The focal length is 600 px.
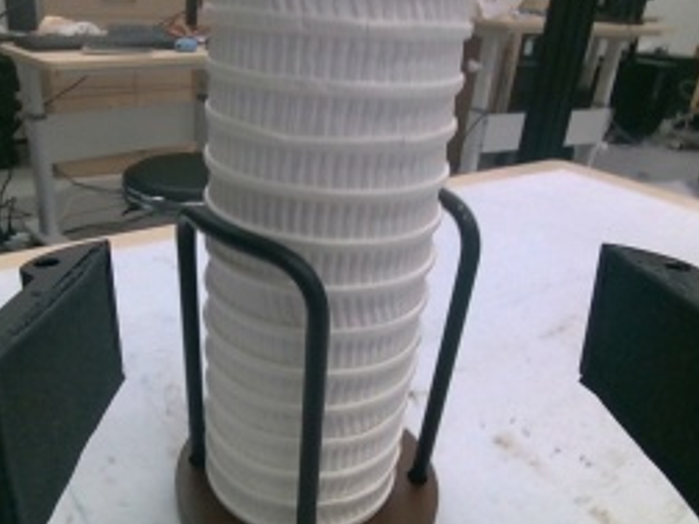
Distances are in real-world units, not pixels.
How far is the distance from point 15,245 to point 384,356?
194.3 centimetres

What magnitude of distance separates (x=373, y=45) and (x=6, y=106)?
276.2 cm

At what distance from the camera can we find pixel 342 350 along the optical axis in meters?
0.186

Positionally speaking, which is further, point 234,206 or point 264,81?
point 234,206

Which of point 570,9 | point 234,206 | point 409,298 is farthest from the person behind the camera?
point 570,9

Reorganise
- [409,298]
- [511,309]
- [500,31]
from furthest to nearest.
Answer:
[500,31] → [511,309] → [409,298]

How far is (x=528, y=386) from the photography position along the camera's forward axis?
34.1 cm

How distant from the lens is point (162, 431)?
276mm

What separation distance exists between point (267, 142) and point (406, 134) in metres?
0.037

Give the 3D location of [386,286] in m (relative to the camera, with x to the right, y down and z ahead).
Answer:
(0.011, 0.008, 0.182)

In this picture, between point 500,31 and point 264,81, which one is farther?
point 500,31

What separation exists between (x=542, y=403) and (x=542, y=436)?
1.11 inches

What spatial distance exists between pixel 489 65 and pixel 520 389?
2.208 metres

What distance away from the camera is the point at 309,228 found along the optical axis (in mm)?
168

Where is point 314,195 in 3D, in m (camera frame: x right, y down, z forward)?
(-0.010, -0.018, 0.162)

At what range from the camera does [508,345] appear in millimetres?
379

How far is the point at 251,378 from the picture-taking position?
19.1cm

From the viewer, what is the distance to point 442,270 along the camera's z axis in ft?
1.535

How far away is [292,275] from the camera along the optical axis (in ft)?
0.530

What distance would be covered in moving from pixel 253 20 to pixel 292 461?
137mm

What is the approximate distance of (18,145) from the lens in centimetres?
260.2

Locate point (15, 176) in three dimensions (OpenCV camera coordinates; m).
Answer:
(-1.444, -0.372, 2.481)

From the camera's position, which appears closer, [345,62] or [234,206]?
[345,62]
